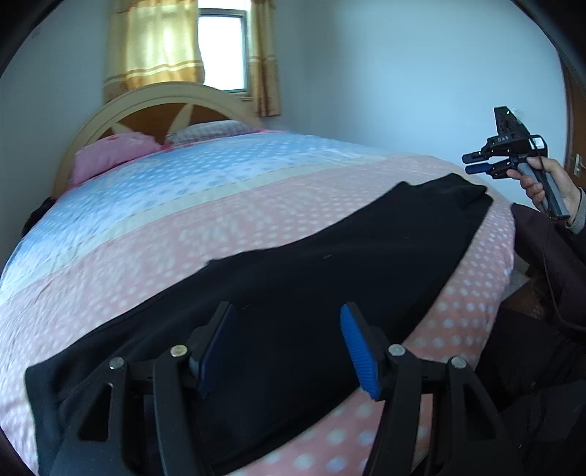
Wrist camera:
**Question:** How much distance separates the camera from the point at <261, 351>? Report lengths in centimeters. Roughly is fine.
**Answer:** The point at <261, 351> appears at a camera distance of 14 centimeters.

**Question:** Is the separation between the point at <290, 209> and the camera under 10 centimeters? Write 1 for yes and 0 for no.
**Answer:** 0

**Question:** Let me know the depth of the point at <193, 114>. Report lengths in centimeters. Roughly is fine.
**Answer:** Measured from the camera, the point at <193, 114> is 142 centimeters away.

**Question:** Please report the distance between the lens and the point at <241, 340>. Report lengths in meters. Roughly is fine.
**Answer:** The point at <241, 340> sits 0.14 meters from the camera.

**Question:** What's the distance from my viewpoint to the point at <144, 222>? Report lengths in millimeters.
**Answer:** The depth of the point at <144, 222> is 332 millimeters.

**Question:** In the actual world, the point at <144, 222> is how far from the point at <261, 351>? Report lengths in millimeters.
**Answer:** A string stretched from the point at <144, 222> to the point at <261, 351> would measure 322 millimeters.

